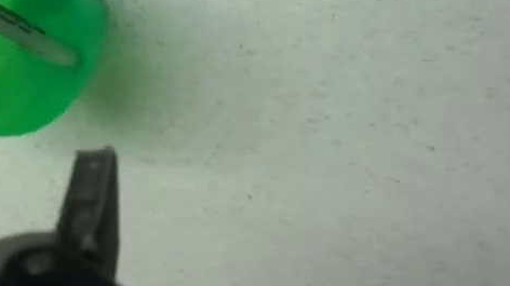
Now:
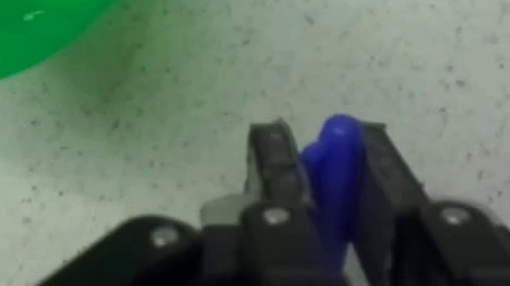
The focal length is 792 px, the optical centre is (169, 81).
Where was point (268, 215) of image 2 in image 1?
on the gripper
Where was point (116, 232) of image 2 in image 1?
on the gripper
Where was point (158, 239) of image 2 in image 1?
on the gripper
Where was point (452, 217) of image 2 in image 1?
on the gripper
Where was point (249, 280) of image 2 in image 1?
on the gripper
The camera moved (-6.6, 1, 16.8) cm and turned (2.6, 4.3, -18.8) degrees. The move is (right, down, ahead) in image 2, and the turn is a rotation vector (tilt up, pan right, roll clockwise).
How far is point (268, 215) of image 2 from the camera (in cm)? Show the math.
In image 1: it moves with the camera, so can't triangulate
Estimated depth ≈ 12.7 cm
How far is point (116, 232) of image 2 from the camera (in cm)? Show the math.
In image 1: it moves with the camera, so can't triangulate
Estimated depth ≈ 12.2 cm
